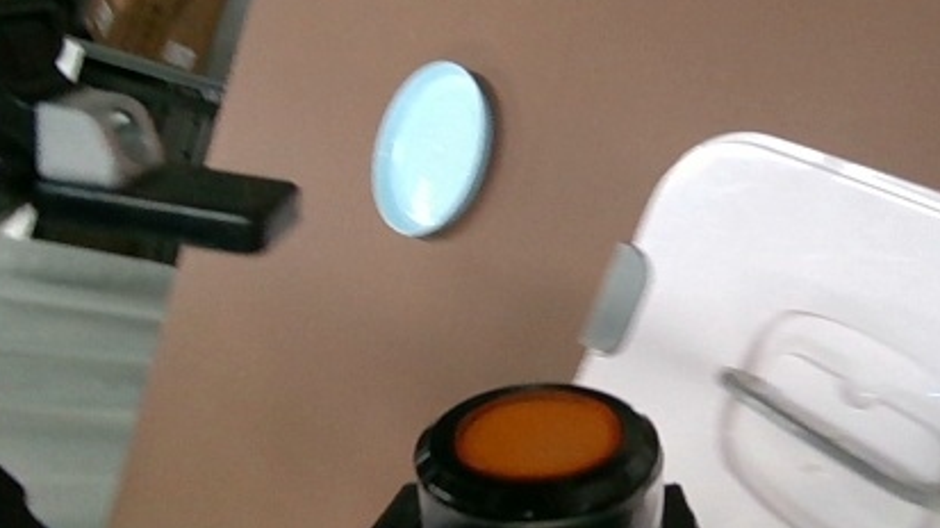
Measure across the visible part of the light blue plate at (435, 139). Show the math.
Real span ≈ 18.4 cm
Edge pixels: (404, 234), (459, 67)
Apparent span = √((459 − 404)² + (234 − 67)²) = 176 px
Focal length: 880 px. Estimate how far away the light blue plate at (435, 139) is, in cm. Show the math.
Depth = focal length × real span ÷ apparent span = 880 × 18.4 ÷ 176 = 92.0 cm
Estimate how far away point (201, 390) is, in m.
1.22
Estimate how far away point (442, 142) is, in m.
0.92
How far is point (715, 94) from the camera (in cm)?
69.4
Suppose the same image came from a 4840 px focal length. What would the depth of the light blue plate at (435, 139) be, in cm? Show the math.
Depth = focal length × real span ÷ apparent span = 4840 × 18.4 ÷ 176 = 506.0 cm
